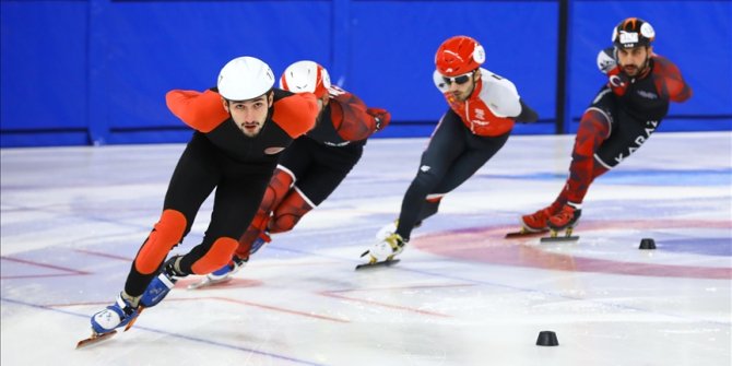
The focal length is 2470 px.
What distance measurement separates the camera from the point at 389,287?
13250 mm

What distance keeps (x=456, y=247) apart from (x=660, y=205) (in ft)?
13.0

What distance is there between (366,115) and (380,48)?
18599 mm

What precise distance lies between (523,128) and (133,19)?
690cm

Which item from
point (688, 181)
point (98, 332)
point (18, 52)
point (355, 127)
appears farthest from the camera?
point (18, 52)

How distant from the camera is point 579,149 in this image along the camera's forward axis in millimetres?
16219

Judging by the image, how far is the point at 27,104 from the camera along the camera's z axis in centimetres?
2900

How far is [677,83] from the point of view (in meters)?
15.9

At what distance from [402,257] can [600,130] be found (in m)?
1.83

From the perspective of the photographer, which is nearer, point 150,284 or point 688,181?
point 150,284

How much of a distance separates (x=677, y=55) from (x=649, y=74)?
1837 cm

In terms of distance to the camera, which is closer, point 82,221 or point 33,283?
point 33,283

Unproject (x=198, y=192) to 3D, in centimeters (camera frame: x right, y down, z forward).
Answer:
(-73, 4, 1077)

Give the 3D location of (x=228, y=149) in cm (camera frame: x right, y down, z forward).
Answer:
(-60, -15, 1079)

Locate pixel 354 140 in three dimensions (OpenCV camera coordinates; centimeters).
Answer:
(-6, -24, 1370)

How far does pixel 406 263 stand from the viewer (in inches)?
580

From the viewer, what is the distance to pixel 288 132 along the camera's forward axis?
1079 centimetres

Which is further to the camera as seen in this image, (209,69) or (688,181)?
(209,69)

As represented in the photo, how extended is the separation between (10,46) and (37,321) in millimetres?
16857

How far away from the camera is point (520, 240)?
16.4 m

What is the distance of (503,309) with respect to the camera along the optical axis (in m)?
12.0

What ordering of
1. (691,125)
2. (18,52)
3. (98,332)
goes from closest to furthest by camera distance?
(98,332), (18,52), (691,125)

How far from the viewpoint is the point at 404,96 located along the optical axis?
107 feet
